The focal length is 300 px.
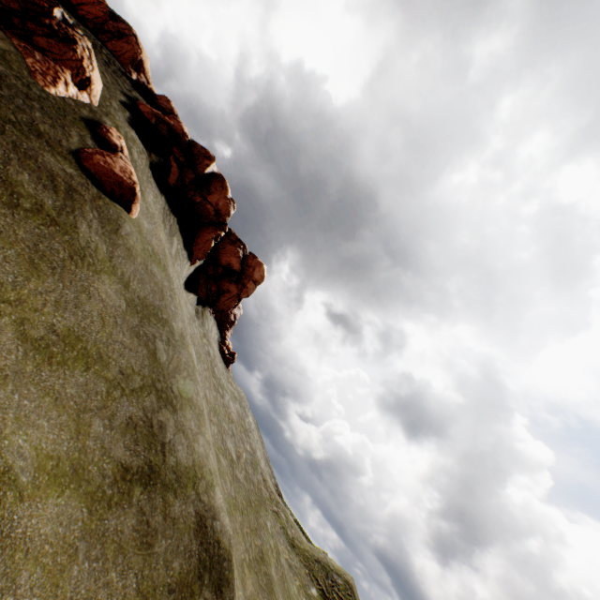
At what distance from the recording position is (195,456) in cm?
1325

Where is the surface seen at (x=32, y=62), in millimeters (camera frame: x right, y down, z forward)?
(-10818, -9605, 12125)

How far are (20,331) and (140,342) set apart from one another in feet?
16.8

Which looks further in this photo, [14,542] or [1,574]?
[14,542]

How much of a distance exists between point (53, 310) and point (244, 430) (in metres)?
23.2

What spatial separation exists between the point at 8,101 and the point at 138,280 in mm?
6972

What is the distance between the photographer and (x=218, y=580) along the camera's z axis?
37.4 feet

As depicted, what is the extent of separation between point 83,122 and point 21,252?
28.8 feet

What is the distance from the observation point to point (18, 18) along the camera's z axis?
1211 cm

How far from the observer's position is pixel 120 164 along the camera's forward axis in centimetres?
1352

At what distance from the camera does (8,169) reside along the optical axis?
8461 mm

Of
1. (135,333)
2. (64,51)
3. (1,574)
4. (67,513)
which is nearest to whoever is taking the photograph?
(1,574)

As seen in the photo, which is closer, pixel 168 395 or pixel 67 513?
pixel 67 513

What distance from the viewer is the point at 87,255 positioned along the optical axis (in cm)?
1034

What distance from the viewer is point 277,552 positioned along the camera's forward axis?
24047mm

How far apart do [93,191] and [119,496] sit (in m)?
10.6

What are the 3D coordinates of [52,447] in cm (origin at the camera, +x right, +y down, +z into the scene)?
(-607, 361, 734)

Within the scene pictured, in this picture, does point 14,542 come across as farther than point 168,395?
No

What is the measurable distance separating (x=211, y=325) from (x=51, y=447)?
2317cm

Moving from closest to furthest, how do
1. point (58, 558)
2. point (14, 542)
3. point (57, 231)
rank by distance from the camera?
point (14, 542) < point (58, 558) < point (57, 231)

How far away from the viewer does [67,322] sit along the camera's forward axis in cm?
891

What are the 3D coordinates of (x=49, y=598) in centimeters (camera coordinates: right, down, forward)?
(-515, 613, 616)

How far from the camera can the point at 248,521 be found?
67.9ft
